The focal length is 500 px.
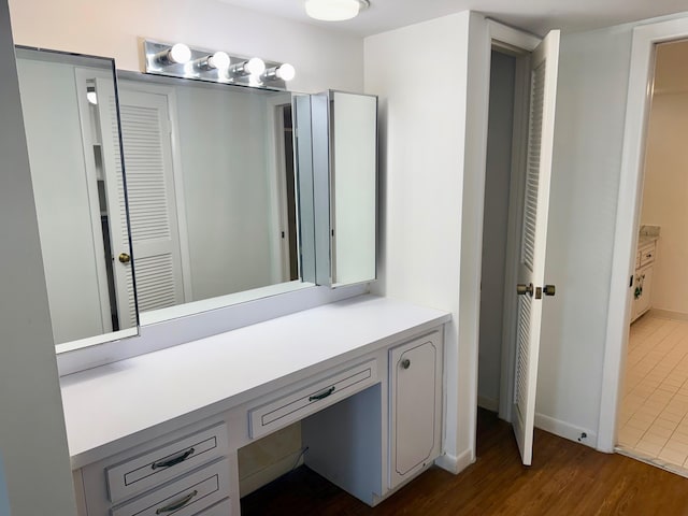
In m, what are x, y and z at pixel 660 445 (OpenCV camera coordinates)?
(1.67, 0.99, 2.64)

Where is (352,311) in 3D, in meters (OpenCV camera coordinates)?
(0.04, 0.26, 2.41)

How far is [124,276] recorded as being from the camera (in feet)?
5.72

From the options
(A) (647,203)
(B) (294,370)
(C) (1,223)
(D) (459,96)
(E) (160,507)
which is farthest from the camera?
(A) (647,203)

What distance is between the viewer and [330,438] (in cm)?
237

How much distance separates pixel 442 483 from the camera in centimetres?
237

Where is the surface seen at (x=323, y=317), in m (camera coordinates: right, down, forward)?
(-0.10, 0.27, 2.31)

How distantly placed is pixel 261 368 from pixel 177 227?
661 mm

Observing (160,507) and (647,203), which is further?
(647,203)

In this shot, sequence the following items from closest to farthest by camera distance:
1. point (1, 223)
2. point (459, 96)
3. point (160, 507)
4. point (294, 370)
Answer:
point (1, 223), point (160, 507), point (294, 370), point (459, 96)

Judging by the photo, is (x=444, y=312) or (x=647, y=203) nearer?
(x=444, y=312)

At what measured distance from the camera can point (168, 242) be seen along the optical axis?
6.34 feet

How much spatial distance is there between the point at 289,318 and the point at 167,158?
869 mm

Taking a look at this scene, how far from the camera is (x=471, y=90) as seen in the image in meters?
2.16

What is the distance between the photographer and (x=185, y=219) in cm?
197

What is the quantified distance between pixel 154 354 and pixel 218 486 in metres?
0.57

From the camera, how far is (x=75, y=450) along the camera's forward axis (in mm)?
1226

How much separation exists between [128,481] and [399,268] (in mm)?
1558

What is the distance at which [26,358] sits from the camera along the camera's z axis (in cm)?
80

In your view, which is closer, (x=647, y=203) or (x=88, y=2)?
(x=88, y=2)

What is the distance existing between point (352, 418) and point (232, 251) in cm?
91

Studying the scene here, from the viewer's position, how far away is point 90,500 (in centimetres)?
129

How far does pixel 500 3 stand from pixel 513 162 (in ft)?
3.14
